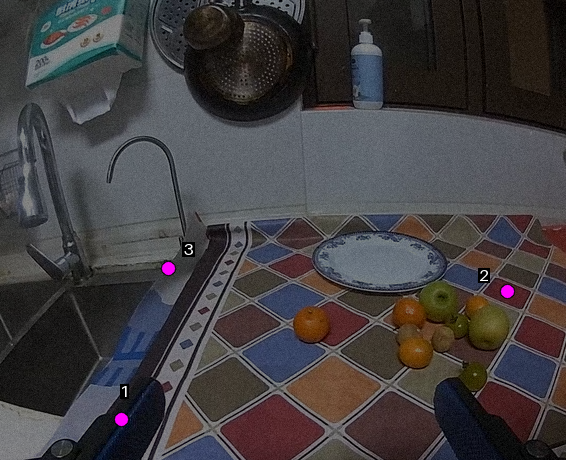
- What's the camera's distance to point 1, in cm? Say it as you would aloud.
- seven centimetres
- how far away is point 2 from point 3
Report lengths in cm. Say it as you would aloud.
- fifty-four centimetres
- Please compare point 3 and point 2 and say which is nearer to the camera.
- point 2
